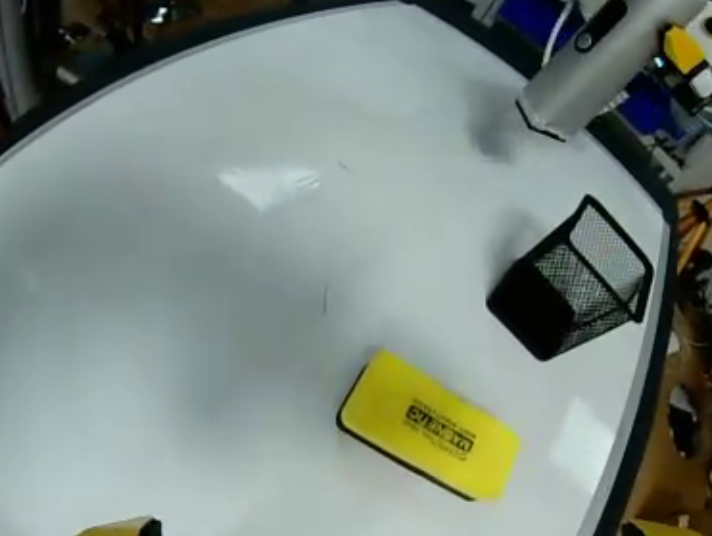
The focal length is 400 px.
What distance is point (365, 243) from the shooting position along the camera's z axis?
29.9cm

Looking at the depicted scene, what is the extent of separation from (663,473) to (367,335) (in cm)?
178.4

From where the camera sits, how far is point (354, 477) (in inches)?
8.29

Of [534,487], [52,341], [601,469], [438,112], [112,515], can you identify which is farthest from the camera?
[438,112]

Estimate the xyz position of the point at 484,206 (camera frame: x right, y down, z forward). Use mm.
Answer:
(117, -60, 363)

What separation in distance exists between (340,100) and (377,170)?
0.10 meters

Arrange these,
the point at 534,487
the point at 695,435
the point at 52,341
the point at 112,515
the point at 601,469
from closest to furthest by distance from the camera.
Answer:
1. the point at 112,515
2. the point at 52,341
3. the point at 534,487
4. the point at 601,469
5. the point at 695,435

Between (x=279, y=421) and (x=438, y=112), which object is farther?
(x=438, y=112)

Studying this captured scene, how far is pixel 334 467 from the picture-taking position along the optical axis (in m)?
0.21

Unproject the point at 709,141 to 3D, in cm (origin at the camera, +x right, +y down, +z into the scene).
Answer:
(166.8, -75.2, 135.8)

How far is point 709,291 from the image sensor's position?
6.202 feet

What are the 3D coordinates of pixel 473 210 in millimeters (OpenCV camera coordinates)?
(104, -55, 354)

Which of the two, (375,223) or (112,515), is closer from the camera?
(112,515)

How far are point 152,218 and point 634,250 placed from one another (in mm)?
349

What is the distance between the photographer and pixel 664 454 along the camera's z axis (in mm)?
1243

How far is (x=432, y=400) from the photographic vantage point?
0.22 metres

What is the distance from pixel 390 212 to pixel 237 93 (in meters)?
0.19

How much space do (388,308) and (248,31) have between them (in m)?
0.38

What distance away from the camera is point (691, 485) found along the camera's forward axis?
1201mm

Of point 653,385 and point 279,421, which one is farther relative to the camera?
point 653,385

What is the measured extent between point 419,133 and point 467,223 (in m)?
0.11

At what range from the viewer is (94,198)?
25.7cm

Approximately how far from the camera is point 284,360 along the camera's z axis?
23.7 cm
